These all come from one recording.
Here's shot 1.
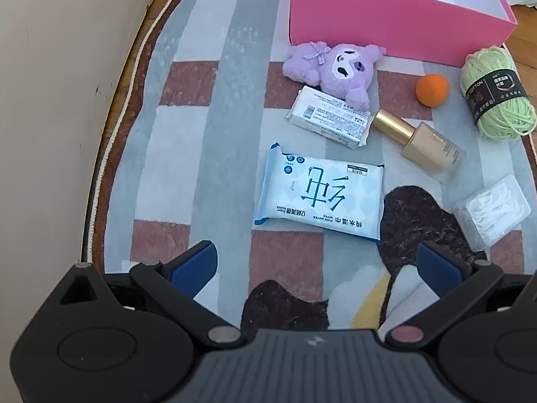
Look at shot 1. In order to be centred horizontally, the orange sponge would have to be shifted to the left.
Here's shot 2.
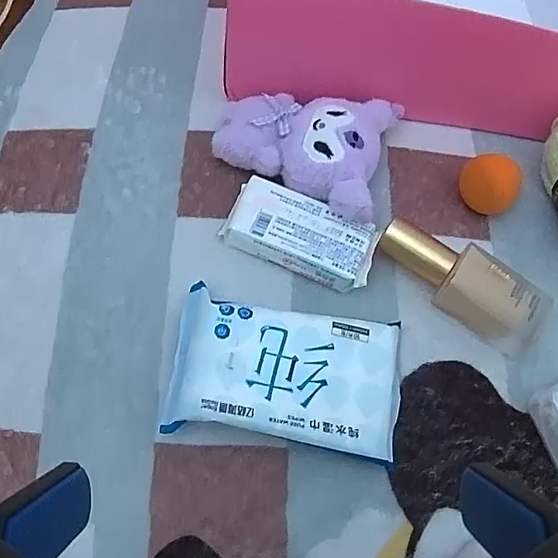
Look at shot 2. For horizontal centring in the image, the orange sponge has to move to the left.
